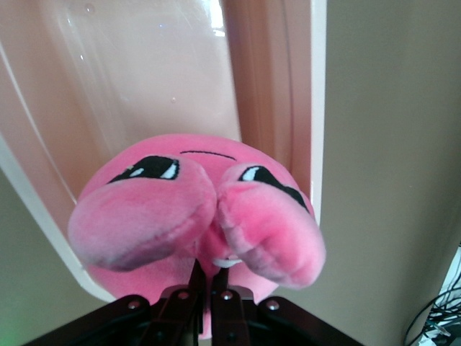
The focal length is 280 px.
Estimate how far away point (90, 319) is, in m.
0.101
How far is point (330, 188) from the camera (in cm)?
44.7
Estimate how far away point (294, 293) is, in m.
0.566
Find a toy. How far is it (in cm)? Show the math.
Position in the image: (207, 198)
Endpoints: (70, 219), (312, 217)
Apparent size = sqrt((312 - 70)^2 + (219 - 217)^2) = 242 px
Real size ≈ 9.9 cm
Depth = focal length * real size / apparent size = 280 * 9.9 / 242 = 11.5 cm
